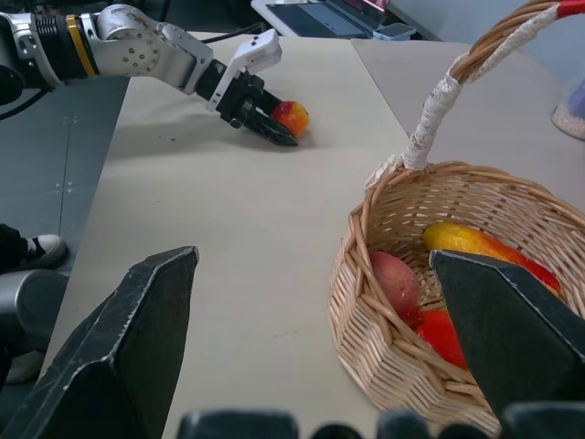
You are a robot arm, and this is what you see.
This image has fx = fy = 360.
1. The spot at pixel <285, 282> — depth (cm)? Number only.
32.5
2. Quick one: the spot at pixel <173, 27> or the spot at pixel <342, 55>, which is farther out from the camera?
spot at pixel <342, 55>
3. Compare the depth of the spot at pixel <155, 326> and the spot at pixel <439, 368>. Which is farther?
spot at pixel <439, 368>
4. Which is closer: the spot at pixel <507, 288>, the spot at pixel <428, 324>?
spot at pixel <507, 288>
